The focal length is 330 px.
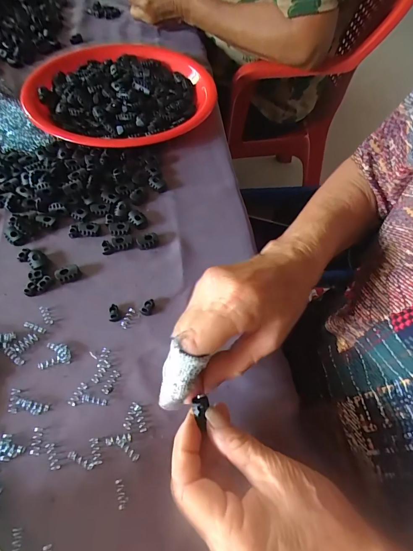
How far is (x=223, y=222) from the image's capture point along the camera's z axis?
37.1 cm

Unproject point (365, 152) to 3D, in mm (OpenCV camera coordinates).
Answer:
(142, -110, 293)

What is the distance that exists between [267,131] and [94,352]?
0.62 metres

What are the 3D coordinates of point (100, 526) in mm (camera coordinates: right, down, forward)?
(-69, 163, 214)

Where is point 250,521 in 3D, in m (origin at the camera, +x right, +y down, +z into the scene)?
(0.023, 0.129, 0.172)

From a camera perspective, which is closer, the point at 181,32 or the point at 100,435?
the point at 100,435

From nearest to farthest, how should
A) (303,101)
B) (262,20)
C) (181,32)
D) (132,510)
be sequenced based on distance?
(132,510) → (262,20) → (181,32) → (303,101)

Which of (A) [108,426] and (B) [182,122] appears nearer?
(A) [108,426]

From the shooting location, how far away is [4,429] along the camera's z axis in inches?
9.73

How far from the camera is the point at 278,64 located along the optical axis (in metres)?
0.55

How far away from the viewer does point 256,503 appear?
183 mm

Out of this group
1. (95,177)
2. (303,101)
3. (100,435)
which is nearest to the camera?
(100,435)

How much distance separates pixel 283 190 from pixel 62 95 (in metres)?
0.48

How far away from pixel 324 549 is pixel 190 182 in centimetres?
35.4

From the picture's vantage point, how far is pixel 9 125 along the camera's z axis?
408 mm

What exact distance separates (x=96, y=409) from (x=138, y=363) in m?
0.05

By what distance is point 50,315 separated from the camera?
0.979ft

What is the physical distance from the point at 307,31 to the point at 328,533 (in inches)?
23.50

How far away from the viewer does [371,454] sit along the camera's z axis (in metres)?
0.26

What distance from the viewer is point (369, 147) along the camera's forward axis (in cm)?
29.1

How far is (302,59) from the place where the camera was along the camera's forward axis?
536mm

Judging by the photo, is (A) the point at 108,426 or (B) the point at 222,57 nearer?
(A) the point at 108,426

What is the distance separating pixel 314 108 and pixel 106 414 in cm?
72.7
